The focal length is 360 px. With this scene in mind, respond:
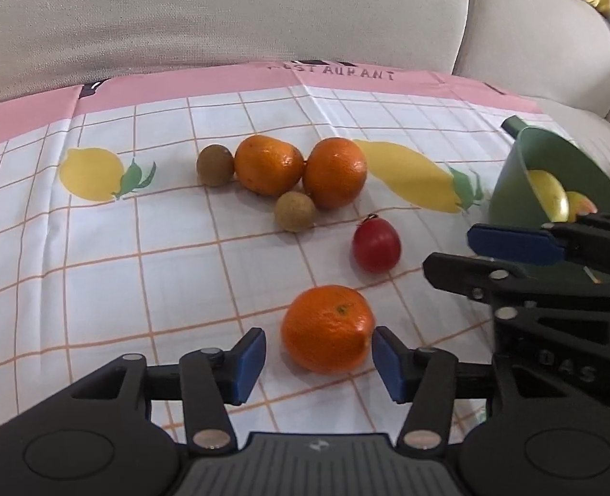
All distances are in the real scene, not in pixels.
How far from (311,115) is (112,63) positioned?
0.258 meters

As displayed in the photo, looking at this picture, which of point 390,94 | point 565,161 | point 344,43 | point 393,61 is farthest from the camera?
point 393,61

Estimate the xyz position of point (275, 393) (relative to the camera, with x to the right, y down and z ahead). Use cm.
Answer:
(-1.5, 7.5, 17.4)

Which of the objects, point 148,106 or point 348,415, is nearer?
point 348,415

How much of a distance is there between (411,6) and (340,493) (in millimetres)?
569

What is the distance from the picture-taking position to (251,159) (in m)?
0.218

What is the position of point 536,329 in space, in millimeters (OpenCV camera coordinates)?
(71, 25, 92)

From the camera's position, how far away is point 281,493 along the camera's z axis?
47mm

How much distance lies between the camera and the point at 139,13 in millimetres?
316

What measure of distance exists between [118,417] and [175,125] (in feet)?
0.864

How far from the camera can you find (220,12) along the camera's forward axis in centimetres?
35.3

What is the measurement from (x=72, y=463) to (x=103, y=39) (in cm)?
43.6

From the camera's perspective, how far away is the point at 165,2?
0.320 metres

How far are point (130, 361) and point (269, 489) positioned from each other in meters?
0.059

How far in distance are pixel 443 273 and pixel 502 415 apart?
10.5cm

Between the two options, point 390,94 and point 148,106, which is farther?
point 390,94

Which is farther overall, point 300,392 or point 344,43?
point 344,43

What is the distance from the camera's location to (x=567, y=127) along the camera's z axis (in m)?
0.523

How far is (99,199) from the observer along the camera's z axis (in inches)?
8.60

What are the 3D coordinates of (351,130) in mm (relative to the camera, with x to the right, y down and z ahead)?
(41, -106, 311)

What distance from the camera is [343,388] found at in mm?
184

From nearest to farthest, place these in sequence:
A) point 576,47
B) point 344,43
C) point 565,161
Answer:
point 565,161, point 344,43, point 576,47

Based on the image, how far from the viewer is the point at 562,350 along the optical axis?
3.17 inches
